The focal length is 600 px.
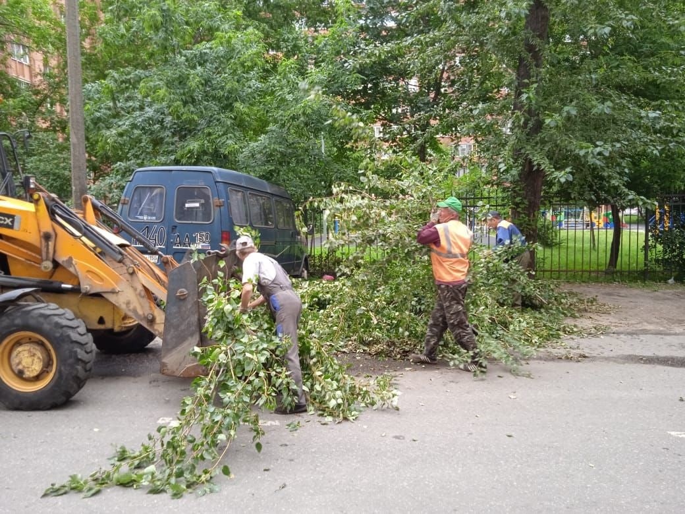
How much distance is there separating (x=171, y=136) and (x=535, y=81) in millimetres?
7674

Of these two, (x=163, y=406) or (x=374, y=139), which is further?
(x=374, y=139)

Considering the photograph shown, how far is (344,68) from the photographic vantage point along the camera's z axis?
45.4 feet

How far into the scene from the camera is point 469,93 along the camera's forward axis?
10922mm

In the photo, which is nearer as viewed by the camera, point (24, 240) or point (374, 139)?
point (24, 240)

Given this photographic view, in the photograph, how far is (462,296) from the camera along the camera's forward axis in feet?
21.4

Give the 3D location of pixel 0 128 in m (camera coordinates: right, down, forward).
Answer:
(-9.60, -3.60, 16.92)

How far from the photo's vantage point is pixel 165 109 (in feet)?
43.0

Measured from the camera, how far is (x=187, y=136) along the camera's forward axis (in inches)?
516

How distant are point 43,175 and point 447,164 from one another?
11.4 m

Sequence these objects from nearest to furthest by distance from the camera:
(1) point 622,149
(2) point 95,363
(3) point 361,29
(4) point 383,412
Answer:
(4) point 383,412 → (2) point 95,363 → (1) point 622,149 → (3) point 361,29

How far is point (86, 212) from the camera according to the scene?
633cm

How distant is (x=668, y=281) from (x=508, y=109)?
7.09 meters

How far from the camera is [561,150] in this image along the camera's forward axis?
8.98 m

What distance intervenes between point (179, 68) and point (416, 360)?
887 cm

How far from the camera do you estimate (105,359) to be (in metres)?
7.07

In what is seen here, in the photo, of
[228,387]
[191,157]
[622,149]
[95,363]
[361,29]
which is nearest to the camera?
[228,387]

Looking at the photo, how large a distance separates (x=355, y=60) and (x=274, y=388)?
26.3 ft

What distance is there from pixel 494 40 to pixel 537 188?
8.27ft

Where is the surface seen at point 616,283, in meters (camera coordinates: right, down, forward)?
(6.21, 0.61, 13.68)

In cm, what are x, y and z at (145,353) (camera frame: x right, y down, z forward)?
(-240, 117, 734)

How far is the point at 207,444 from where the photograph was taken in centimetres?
403

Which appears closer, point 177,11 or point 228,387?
point 228,387
